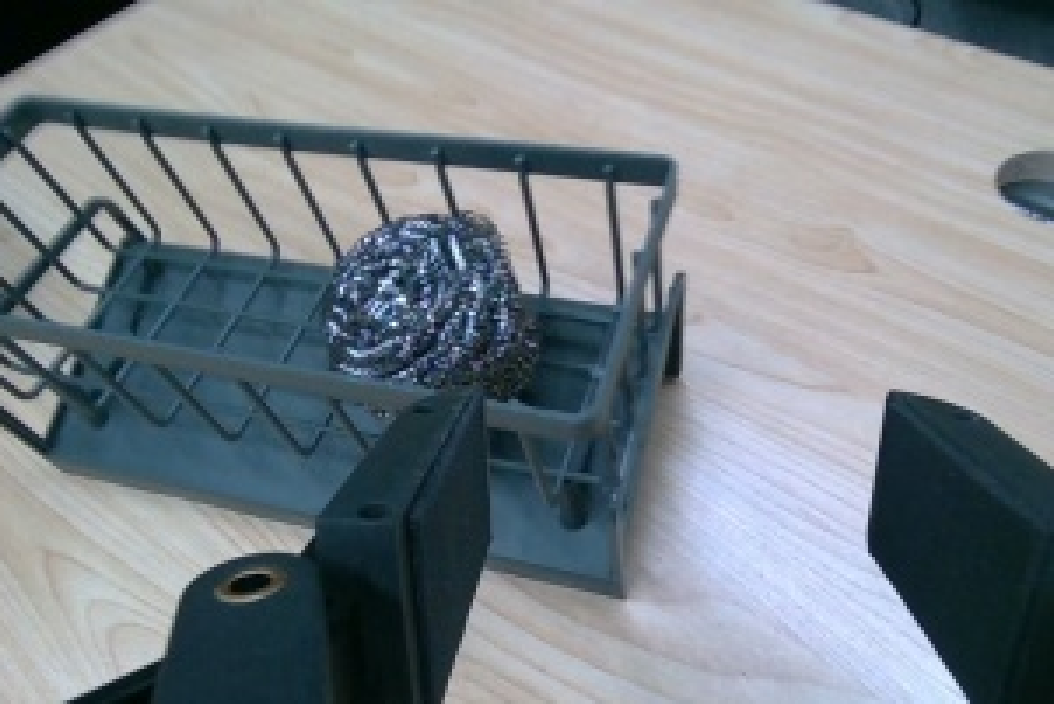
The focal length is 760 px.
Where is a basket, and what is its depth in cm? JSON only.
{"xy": [120, 309], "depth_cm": 29.2}
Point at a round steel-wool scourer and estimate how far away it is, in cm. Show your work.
Pixel: (432, 327)
Edge pixels: (335, 282), (522, 310)
Size in pixels = √((522 - 335)² + (310 - 282)²) = 189 px
True size ≈ 5.4 cm
Depth = focal length × true size / size in pixels = 760 × 5.4 / 189 = 21.7 cm
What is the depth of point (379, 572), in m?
0.071
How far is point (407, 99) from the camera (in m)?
0.412
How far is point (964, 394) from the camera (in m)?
0.283
